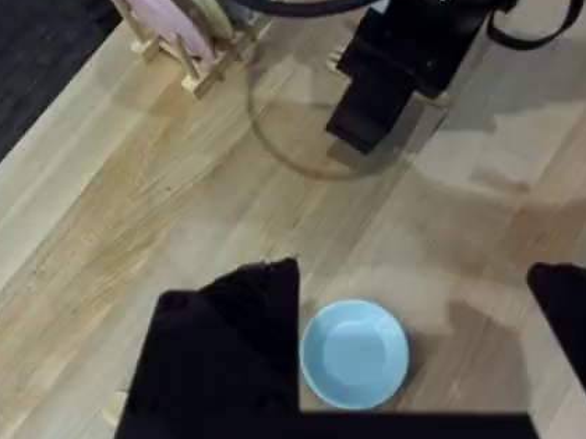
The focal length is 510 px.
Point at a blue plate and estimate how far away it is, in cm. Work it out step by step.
Position in the image: (355, 350)
Edge pixels: (315, 316), (392, 392)
Size in pixels = sqrt((392 - 315)**2 + (392 - 316)**2) = 108 px
Real size ~ 7.7 cm
Distance = focal length * real size / size in pixels = 510 * 7.7 / 108 = 36.4 cm
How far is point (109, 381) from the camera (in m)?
0.40
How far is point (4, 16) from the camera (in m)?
1.65
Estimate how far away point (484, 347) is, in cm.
37.1
